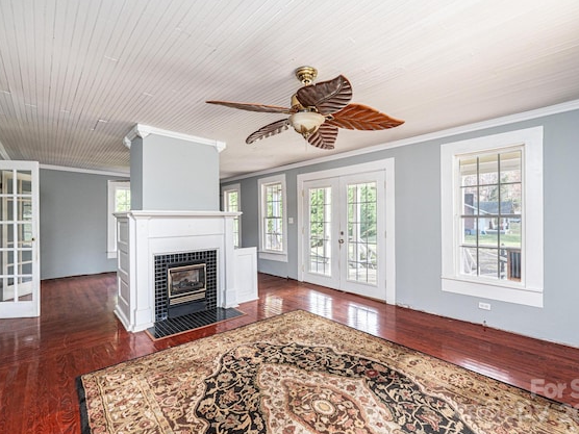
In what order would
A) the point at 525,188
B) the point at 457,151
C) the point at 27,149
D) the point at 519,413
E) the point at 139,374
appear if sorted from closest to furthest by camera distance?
the point at 519,413, the point at 139,374, the point at 525,188, the point at 457,151, the point at 27,149

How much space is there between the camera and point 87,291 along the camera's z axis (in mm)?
5361

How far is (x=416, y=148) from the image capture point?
3.99 meters

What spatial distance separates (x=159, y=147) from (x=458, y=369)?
13.3ft

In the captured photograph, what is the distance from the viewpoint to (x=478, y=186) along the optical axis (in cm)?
344

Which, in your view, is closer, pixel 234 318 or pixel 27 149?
pixel 234 318

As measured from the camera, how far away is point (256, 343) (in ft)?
9.75

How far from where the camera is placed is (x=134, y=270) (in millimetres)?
3520

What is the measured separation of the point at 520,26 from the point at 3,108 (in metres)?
4.61

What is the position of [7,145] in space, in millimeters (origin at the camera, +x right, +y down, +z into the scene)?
(-4370, -1118, 4762)

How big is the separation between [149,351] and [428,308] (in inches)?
135

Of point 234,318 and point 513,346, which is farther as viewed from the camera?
point 234,318

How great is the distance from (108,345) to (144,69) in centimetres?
270

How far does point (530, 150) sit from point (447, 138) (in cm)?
93

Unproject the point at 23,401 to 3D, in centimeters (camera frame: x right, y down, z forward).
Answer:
(-189, 131, 216)

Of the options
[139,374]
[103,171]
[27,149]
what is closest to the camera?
[139,374]

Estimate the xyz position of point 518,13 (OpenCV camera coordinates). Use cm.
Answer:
(128, -114, 155)

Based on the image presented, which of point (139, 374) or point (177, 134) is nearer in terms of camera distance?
point (139, 374)

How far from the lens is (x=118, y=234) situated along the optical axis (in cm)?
417

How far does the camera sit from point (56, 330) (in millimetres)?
3535

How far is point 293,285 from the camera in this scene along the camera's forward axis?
18.2 ft

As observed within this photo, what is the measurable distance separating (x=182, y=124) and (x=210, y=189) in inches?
40.2

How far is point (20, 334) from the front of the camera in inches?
135
